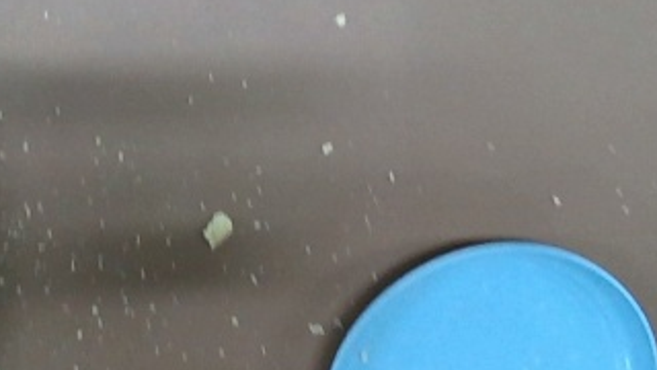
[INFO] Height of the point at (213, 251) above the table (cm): 0.0
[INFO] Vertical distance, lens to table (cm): 42.2
